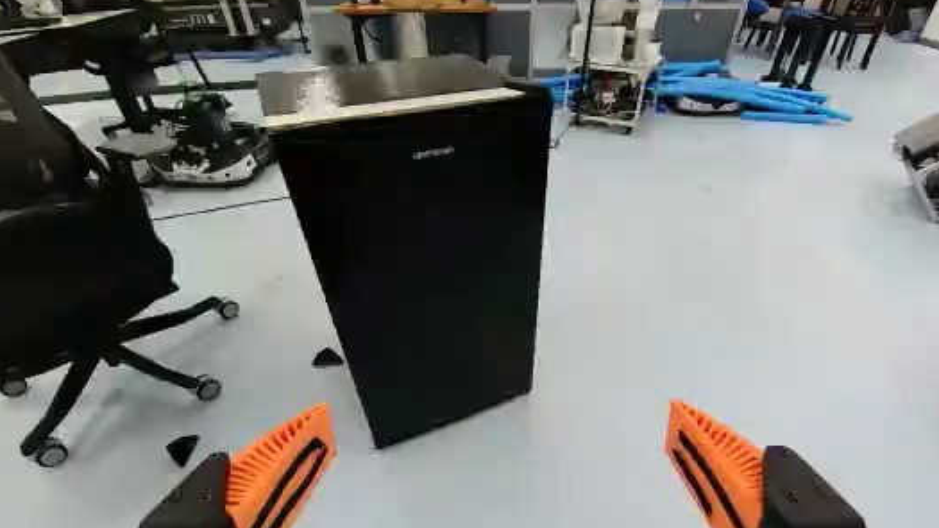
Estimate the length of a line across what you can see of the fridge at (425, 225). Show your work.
True size ≈ 44.7 cm
Endpoints: (313, 264), (546, 184)
Apparent size = √((546 - 313)² + (264 - 184)²) = 246 px
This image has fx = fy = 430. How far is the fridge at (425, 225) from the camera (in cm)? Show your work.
Distance from the camera = focal length · true size / apparent size = 430 · 44.7 / 246 = 78.1 cm
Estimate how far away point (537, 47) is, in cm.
322.2
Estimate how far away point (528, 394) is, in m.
1.219
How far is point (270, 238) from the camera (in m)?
1.890
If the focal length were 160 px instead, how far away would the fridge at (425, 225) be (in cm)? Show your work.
Distance from the camera = focal length · true size / apparent size = 160 · 44.7 / 246 = 29.1 cm
